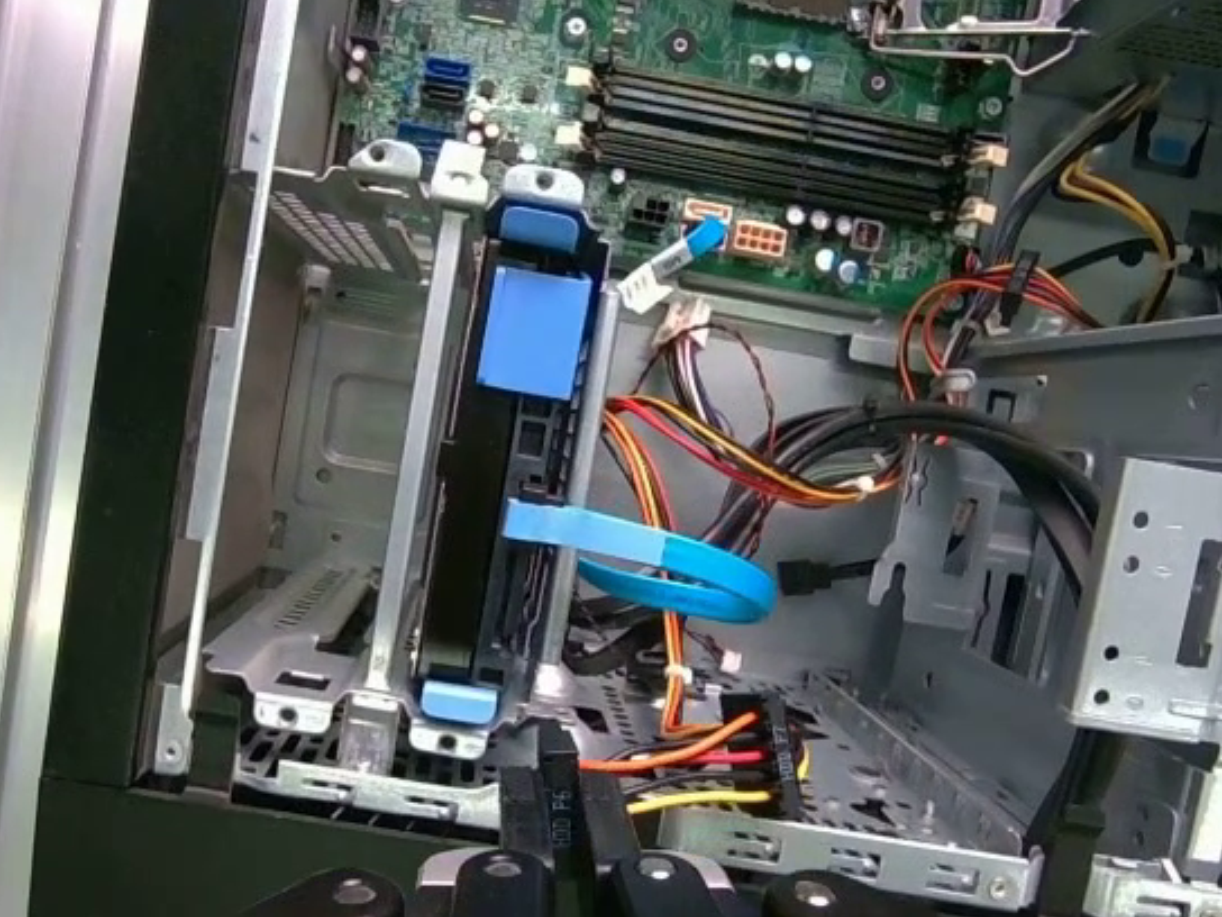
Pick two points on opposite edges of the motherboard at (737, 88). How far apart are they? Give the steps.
Actual size ~ 24.3 cm
Opposite edges: (349, 31), (1003, 128)
Apparent size = sqrt((1003 - 349)**2 + (128 - 31)**2) = 661 px
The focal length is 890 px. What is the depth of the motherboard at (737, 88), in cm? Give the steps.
Depth = focal length * actual size / apparent size = 890 * 24.3 / 661 = 32.7 cm
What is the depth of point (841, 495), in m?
0.289
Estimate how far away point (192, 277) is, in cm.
17.5
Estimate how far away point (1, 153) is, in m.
0.343
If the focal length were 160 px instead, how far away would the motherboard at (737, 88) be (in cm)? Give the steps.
Depth = focal length * actual size / apparent size = 160 * 24.3 / 661 = 5.9 cm
